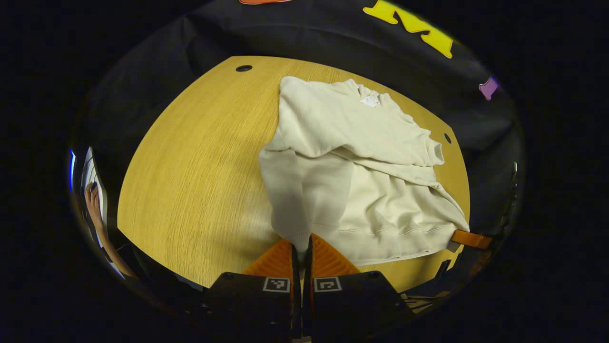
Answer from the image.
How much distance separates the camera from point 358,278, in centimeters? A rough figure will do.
6
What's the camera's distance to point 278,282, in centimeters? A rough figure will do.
6
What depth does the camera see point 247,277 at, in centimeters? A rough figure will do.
6
